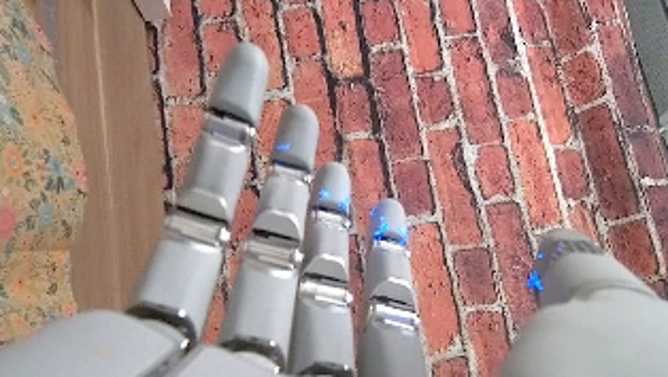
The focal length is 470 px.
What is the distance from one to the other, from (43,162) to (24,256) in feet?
0.229

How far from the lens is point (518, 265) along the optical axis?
2.334 feet

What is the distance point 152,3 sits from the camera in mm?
841

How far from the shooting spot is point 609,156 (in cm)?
77.4

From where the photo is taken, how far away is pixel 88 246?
1.642ft

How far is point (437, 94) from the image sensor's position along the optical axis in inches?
32.32

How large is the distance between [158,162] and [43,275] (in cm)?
40.2

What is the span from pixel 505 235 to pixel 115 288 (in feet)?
1.803

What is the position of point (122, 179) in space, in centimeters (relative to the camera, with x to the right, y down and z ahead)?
(-26.1, -0.5, 62.5)

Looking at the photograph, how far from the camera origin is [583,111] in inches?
32.06

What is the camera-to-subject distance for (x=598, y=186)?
76.9 centimetres

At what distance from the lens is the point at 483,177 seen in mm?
766

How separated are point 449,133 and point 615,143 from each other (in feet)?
0.919

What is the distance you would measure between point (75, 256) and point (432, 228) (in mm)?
480

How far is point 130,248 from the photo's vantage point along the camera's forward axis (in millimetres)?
601

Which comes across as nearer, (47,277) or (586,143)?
(47,277)

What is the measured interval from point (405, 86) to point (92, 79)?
18.19 inches

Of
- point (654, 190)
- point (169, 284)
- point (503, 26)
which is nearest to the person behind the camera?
point (169, 284)

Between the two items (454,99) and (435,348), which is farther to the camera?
(454,99)

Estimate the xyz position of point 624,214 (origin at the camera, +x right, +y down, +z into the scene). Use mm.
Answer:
(477, 39, 739)

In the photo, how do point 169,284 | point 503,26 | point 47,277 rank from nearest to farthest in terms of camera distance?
point 169,284 < point 47,277 < point 503,26

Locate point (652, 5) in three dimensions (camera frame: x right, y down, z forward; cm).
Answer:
(116.3, -60.7, 173.8)
